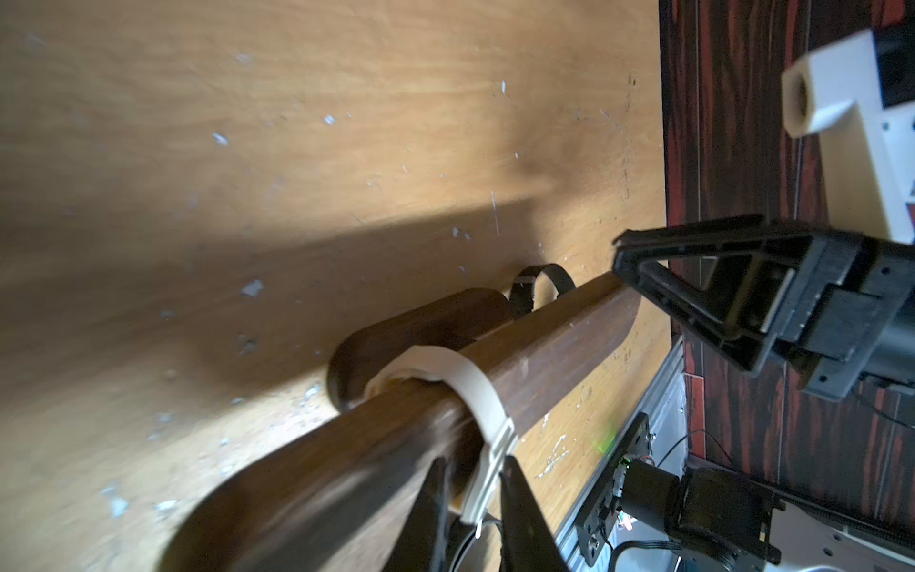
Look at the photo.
Right now, the black strap seen at (x=522, y=289) is 7 inches from the gripper tips.
Going by the hand-eye camera, the hand must shift toward the pale rubber strap seen at (x=472, y=382) up.
